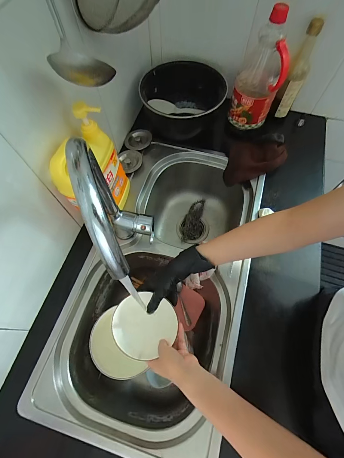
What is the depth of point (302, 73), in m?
0.60
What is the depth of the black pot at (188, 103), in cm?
68.1
